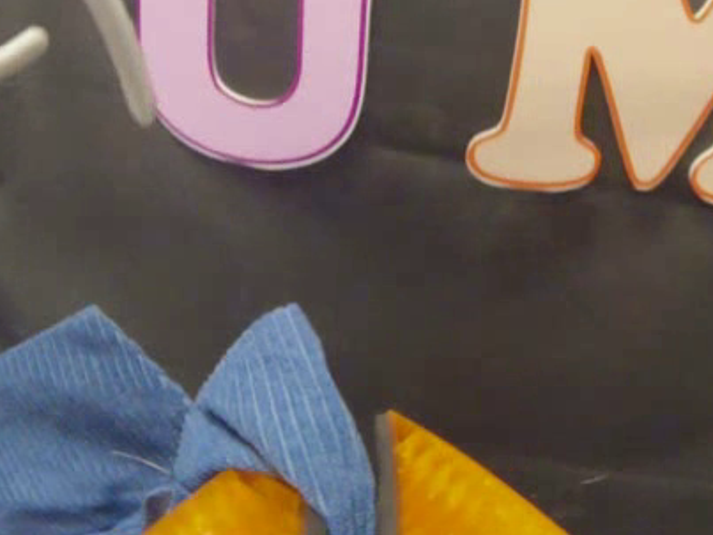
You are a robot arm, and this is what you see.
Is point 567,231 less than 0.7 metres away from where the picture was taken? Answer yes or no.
yes
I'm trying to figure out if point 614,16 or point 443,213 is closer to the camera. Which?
point 614,16
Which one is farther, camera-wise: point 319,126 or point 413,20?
point 319,126
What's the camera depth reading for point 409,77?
approx. 0.44 metres
